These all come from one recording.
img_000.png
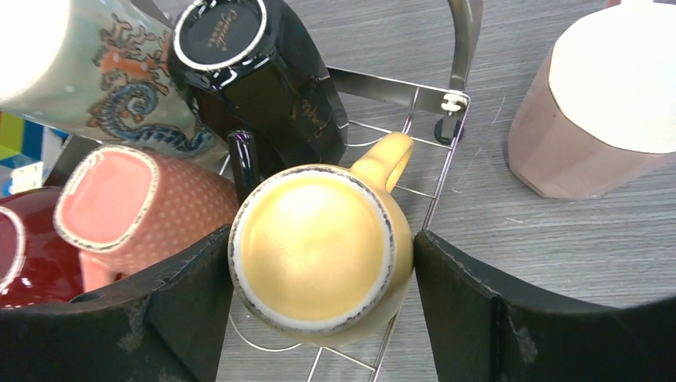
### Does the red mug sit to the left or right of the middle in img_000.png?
left

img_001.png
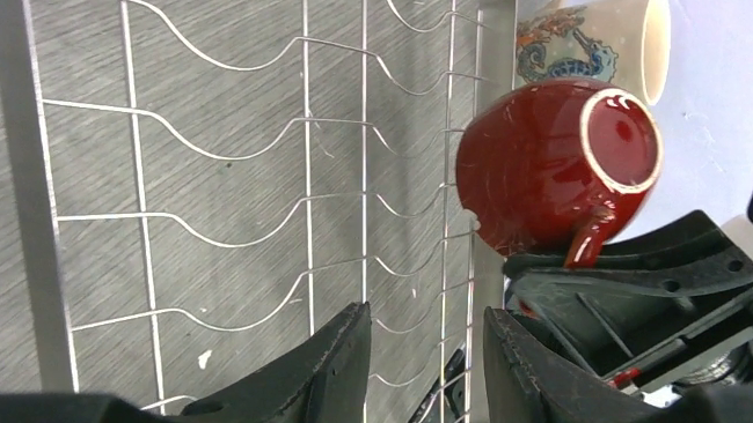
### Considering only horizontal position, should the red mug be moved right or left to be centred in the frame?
left

